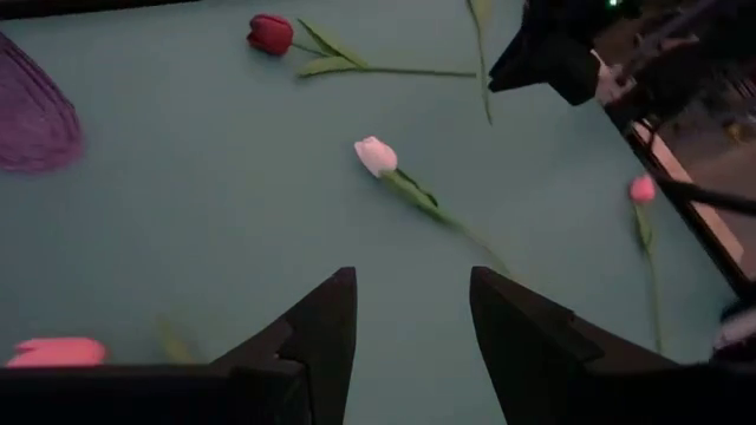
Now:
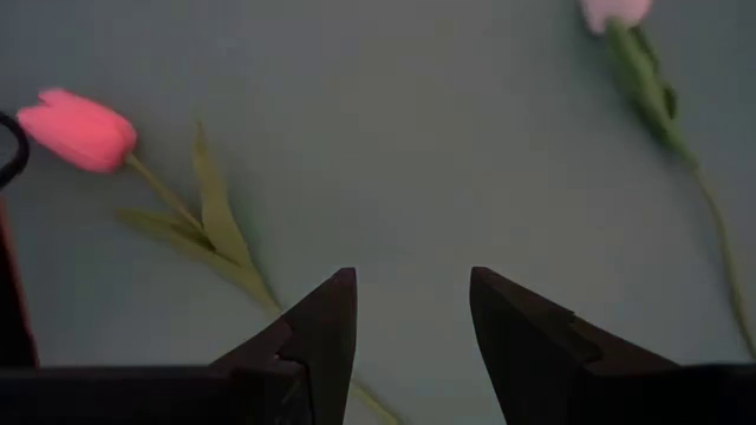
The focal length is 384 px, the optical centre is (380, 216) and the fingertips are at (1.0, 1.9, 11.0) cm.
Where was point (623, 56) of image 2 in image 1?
[396, 185]
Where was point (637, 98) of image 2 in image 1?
[415, 203]
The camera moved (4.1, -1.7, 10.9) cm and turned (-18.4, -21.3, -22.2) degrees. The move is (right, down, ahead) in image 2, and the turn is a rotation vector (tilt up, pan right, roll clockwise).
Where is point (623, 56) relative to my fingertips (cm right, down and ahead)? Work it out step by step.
In image 1: (396, 185)
Lens distortion: small, but there's too little parallax to triangulate reliably
Estimated depth ≈ 23.1 cm
Right of the camera ≈ 14.8 cm
Down from the camera ≈ -9.8 cm
From the fingertips = (right, down, depth) − fingertips = (14.8, -9.8, 23.1) − (1.0, 1.9, 11.0) = (13.8, -11.7, 12.1) cm
Would the fingertips close on that exact spot? no
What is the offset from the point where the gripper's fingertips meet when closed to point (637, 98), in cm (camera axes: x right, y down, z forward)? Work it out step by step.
In image 1: (415, 203)
Lens distortion: small, but there's too little parallax to triangulate reliably
Estimated depth ≈ 24.4 cm
Right of the camera ≈ 16.6 cm
Down from the camera ≈ -7.6 cm
From the fingertips = (right, down, depth) − fingertips = (16.6, -7.6, 24.4) − (1.0, 1.9, 11.0) = (15.6, -9.5, 13.4) cm
Would the fingertips close on that exact spot? no
